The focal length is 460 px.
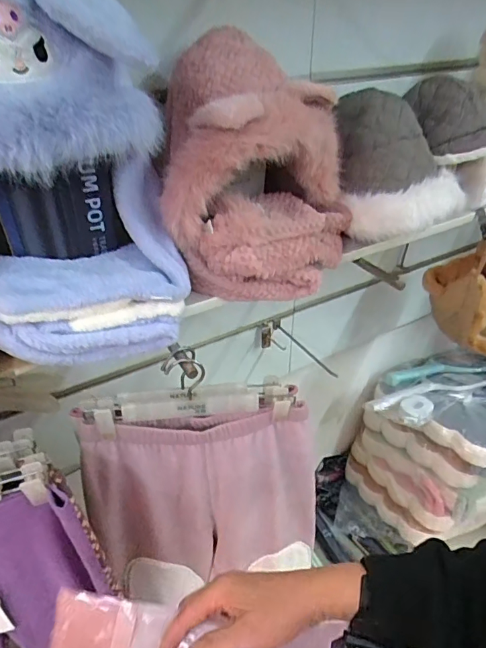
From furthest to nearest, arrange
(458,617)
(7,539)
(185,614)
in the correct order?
(7,539) → (185,614) → (458,617)

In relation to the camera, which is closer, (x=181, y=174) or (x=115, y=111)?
(x=115, y=111)

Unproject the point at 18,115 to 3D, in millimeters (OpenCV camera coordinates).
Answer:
(-204, -189, 417)

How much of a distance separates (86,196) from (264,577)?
1.604ft

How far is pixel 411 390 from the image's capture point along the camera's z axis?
144.4cm

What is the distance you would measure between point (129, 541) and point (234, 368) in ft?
1.50

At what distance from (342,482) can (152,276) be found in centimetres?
131.5

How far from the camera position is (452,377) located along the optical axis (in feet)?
4.89

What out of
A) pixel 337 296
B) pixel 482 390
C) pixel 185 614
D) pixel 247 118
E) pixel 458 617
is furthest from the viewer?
pixel 482 390

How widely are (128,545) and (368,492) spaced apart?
101.5 centimetres

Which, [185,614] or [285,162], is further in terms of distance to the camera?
[285,162]

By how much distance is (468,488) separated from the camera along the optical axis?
1.34 meters

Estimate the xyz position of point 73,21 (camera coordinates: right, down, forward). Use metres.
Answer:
(-0.150, -0.268, 0.407)

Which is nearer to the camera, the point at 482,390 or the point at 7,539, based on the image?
the point at 7,539

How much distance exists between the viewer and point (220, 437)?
70.7 cm

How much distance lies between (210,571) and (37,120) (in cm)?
81.2

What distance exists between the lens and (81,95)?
17.41 inches

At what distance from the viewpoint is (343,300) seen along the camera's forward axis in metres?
1.18

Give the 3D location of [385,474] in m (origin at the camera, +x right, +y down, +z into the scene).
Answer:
(0.476, 0.502, 1.532)

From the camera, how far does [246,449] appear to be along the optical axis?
73.6cm

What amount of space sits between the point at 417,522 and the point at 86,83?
1.50m

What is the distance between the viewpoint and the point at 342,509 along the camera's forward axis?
1.62 meters

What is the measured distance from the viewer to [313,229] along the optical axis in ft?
2.32
